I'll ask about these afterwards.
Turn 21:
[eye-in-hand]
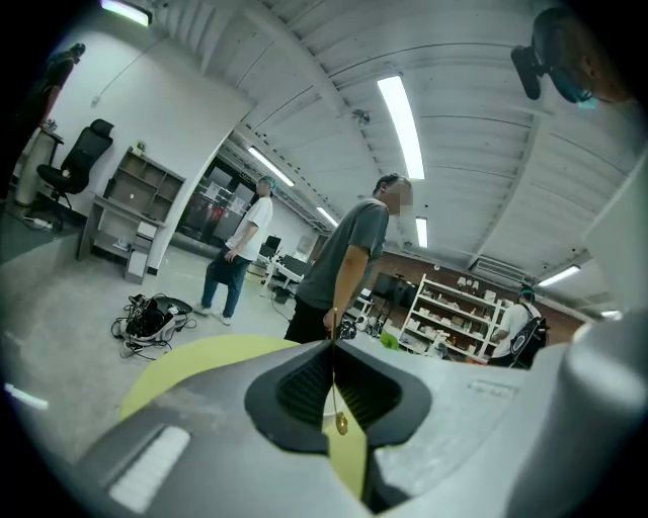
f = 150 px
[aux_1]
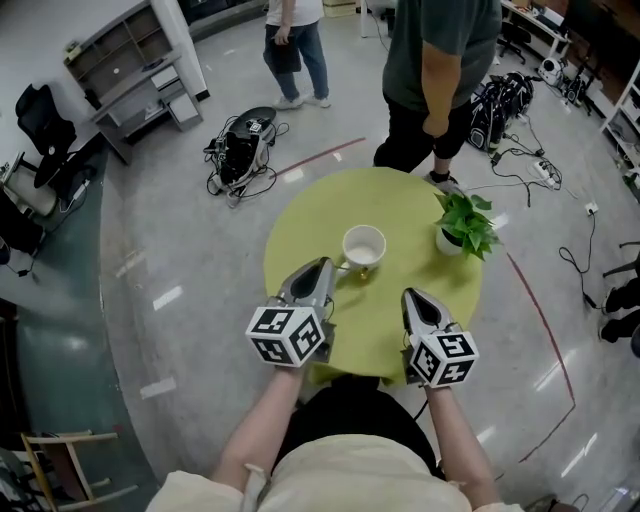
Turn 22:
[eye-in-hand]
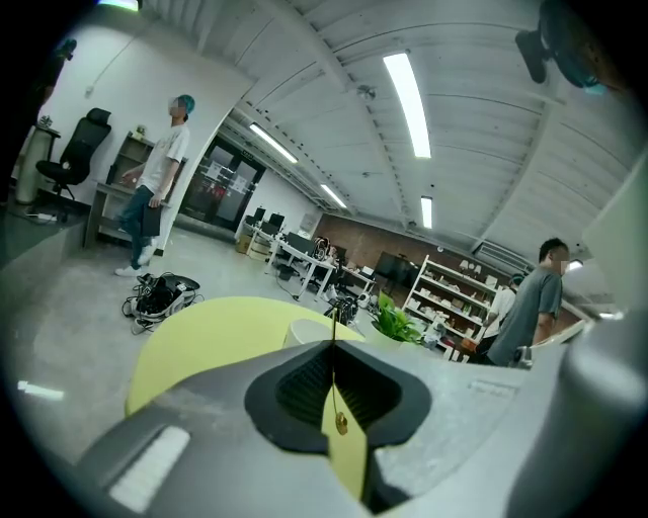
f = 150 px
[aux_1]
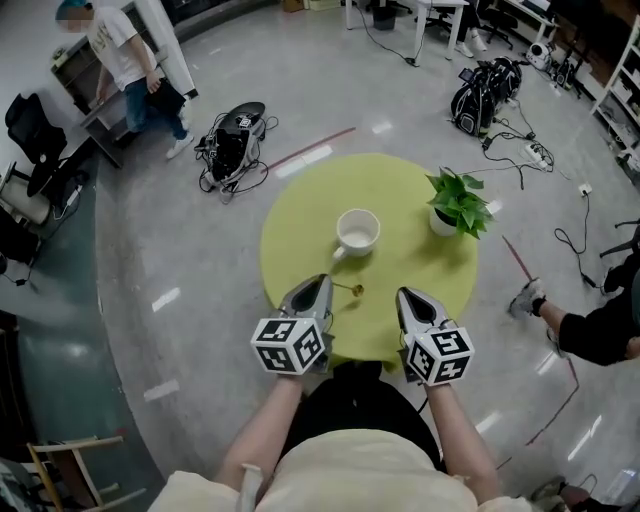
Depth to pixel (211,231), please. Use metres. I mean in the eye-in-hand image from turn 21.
3.78 metres
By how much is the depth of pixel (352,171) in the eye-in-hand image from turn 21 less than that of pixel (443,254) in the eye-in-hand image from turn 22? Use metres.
0.98 metres
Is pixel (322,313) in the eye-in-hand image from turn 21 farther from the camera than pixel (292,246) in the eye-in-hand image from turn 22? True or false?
False
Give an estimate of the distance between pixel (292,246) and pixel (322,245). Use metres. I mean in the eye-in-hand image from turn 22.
0.61 metres
